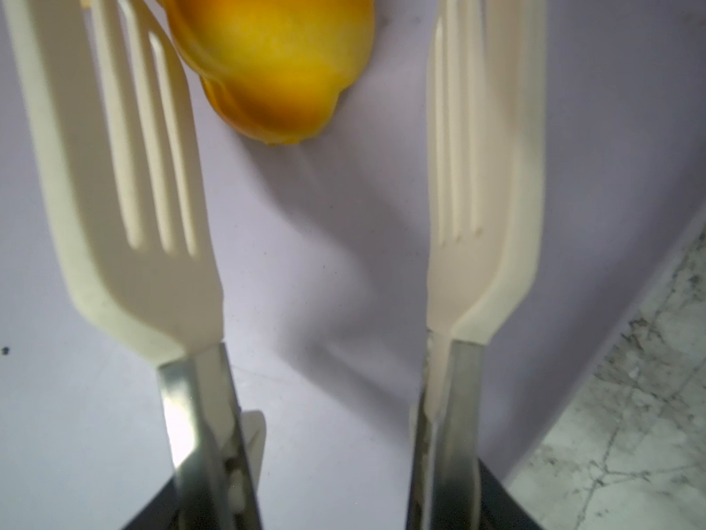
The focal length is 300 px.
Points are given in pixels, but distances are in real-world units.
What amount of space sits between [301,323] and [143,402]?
73 mm

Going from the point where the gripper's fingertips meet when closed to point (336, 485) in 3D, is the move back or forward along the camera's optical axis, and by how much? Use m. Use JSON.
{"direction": "forward", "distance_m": 0.028}

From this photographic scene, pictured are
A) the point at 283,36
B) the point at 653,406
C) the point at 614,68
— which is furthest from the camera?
the point at 653,406

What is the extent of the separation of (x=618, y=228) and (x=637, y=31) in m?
0.06

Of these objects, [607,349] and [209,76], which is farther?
[607,349]

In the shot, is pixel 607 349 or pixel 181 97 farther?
pixel 607 349

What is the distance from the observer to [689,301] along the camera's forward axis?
0.12 m

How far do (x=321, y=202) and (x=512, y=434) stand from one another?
0.11 m

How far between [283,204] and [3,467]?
0.16 metres

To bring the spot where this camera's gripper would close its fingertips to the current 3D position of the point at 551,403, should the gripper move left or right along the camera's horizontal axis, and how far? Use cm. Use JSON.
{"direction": "right", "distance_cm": 8.2}

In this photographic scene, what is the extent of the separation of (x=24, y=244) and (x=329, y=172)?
121mm

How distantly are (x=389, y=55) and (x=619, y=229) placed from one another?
0.326 feet

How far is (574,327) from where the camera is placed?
0.12 meters

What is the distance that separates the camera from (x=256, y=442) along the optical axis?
86 millimetres

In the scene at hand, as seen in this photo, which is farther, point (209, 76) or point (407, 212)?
point (407, 212)

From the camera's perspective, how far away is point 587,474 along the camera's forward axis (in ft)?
0.42

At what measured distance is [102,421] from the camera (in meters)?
0.12

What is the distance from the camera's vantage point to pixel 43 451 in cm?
12.1

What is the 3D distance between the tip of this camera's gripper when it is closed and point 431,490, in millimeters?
40

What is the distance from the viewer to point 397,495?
125 mm

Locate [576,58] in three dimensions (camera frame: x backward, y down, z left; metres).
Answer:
(-0.102, -0.065, -0.075)

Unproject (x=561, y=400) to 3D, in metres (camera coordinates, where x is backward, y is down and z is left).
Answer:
(-0.122, 0.049, -0.081)

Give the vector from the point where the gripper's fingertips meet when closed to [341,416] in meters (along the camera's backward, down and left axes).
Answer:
(-0.023, 0.008, 0.000)

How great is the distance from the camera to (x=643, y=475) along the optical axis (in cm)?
12.8

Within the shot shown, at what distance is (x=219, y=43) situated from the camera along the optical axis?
67 millimetres

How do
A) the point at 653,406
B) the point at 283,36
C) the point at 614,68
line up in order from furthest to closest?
the point at 653,406, the point at 614,68, the point at 283,36

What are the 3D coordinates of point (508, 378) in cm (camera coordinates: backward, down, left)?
(-11.9, 4.1, -6.0)
